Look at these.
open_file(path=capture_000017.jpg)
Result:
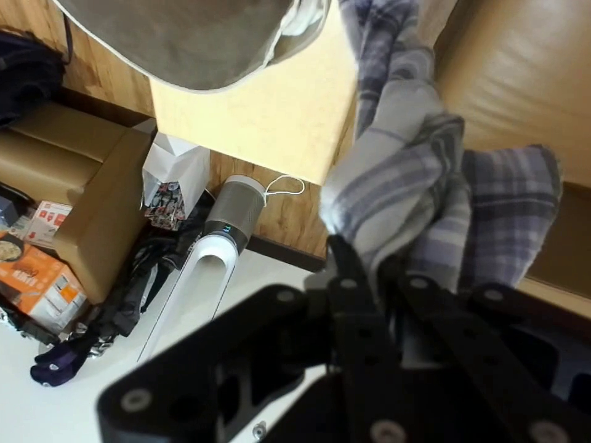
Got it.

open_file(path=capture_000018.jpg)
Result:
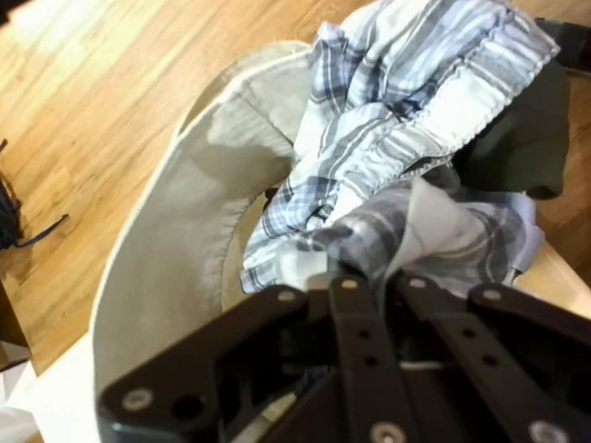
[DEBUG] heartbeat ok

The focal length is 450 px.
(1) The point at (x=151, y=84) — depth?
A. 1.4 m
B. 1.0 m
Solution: A. 1.4 m
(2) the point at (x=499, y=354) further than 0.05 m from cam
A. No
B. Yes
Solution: B. Yes
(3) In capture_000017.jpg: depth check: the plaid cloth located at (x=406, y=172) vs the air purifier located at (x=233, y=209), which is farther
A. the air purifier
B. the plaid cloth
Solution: A. the air purifier
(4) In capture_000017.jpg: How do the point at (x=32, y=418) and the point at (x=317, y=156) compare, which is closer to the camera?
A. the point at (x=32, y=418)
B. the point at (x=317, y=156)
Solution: B. the point at (x=317, y=156)
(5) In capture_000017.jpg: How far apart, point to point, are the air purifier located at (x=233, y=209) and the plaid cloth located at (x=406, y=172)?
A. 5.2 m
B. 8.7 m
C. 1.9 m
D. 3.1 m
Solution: C. 1.9 m
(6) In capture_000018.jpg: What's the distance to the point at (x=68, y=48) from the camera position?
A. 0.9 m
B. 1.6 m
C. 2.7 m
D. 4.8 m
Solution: B. 1.6 m
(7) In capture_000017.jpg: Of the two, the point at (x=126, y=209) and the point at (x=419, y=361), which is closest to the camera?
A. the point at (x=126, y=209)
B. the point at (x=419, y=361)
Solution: B. the point at (x=419, y=361)
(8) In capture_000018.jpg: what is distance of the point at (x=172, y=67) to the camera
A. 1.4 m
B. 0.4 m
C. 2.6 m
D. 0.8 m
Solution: A. 1.4 m
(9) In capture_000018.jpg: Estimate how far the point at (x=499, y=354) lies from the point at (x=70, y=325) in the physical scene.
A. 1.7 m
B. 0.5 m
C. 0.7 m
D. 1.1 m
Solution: A. 1.7 m
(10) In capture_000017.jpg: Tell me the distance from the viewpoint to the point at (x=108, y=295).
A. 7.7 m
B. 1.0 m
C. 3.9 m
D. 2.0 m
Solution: D. 2.0 m
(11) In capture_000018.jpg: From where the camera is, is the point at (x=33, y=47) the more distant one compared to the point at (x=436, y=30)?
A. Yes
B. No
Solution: A. Yes
